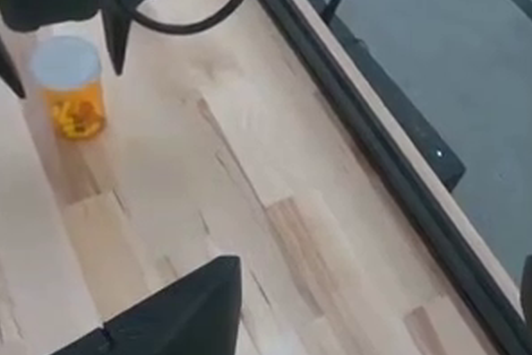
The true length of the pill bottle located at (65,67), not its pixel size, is 73 millimetres.
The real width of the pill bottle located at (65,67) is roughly 37 millimetres.
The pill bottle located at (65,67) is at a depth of 386 millimetres.
